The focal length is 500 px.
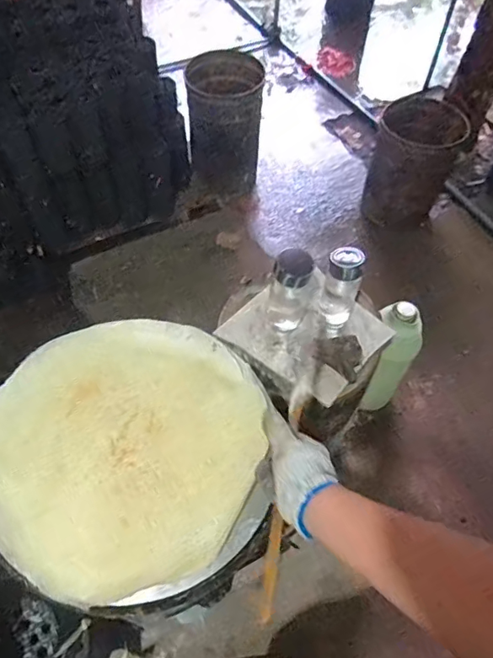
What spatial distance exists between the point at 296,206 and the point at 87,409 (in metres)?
1.724

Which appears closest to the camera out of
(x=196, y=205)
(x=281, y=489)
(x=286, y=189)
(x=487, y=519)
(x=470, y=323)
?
(x=281, y=489)

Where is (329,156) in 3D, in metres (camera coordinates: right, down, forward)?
(0.378, -0.794, 2.418)

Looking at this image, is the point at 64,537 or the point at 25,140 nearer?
the point at 64,537

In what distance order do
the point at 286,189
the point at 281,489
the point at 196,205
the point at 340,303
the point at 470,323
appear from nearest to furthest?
the point at 281,489 → the point at 340,303 → the point at 470,323 → the point at 196,205 → the point at 286,189

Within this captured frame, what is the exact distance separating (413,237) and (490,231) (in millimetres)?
317

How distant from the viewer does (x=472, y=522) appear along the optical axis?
1.419 m

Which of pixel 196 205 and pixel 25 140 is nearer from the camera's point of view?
pixel 25 140

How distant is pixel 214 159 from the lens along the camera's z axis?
2118 millimetres

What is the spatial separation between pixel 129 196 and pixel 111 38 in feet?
1.609

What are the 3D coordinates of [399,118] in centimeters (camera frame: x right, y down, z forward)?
(57.9, -80.0, 202.5)

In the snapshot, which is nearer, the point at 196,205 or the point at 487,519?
the point at 487,519

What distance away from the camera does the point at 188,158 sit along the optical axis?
6.624ft

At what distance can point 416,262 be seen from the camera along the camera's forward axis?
2.069 meters

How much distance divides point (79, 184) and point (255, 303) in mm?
897

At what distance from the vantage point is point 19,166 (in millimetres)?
1591

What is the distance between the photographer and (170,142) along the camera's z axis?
1894 mm

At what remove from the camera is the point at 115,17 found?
1.709 m

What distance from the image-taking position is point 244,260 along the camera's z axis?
6.850ft

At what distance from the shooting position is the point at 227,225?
2163 mm

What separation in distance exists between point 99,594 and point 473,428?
1446 millimetres

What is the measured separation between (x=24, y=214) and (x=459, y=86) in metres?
1.929

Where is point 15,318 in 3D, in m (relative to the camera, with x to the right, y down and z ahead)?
(-0.717, -0.033, 1.526)
